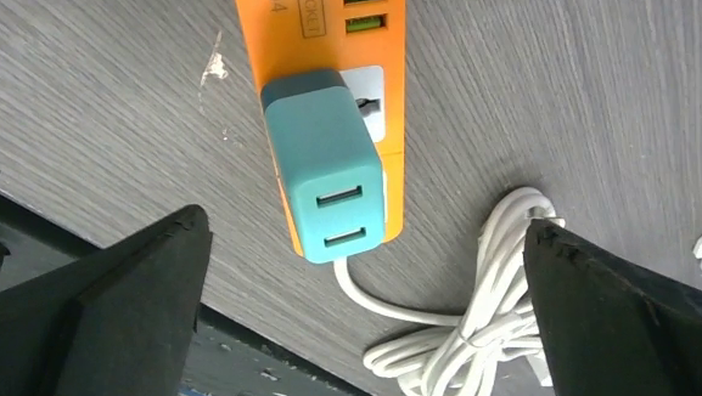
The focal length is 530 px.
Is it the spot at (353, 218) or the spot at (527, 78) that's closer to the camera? The spot at (353, 218), I think.
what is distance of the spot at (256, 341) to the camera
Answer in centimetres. The depth is 34.4 centimeters.
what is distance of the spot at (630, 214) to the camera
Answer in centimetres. Approximately 33.6 centimeters.
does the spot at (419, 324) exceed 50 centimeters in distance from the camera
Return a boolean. False
